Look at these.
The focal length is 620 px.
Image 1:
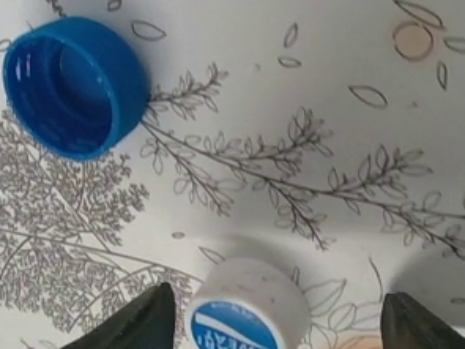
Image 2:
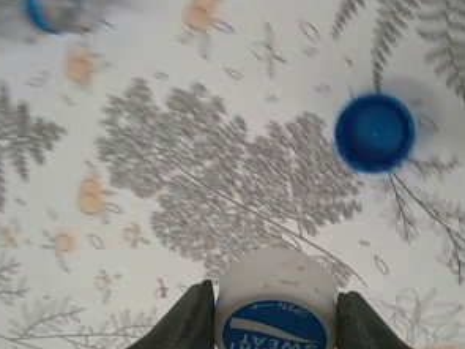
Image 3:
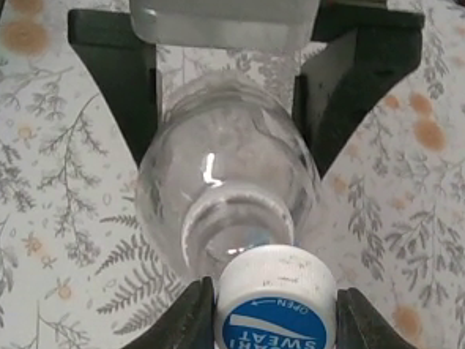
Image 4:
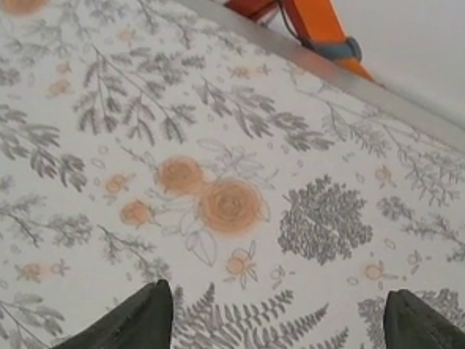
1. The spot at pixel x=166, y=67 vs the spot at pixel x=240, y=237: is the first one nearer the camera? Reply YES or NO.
NO.
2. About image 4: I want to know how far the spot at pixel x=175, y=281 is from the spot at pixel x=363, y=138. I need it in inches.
6.3
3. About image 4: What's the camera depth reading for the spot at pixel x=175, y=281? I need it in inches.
14.3
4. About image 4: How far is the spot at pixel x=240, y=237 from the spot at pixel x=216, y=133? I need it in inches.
3.3
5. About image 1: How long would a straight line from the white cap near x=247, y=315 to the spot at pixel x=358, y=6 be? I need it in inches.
2.8
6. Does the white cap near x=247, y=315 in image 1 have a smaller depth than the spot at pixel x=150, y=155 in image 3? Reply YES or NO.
YES.
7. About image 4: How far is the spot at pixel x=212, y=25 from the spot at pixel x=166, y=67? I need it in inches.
2.1
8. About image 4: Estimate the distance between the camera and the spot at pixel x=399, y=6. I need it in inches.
16.5
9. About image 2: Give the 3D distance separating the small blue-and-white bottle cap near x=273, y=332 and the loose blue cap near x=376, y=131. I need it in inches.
5.0
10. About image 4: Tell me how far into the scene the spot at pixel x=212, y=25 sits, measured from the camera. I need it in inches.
19.5
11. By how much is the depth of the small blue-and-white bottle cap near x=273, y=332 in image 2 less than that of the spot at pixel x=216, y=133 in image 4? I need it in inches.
11.6
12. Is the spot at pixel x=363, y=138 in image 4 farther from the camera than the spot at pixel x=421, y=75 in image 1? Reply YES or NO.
YES.
